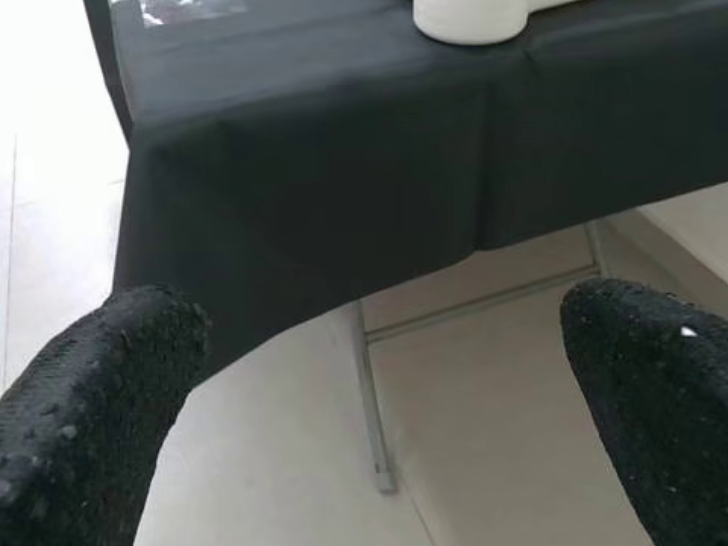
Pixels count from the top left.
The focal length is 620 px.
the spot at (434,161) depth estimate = 0.280 m
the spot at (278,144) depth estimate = 0.251 m
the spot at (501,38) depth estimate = 0.269 m
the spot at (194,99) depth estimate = 0.245 m
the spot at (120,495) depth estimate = 0.072 m
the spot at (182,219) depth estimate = 0.252 m
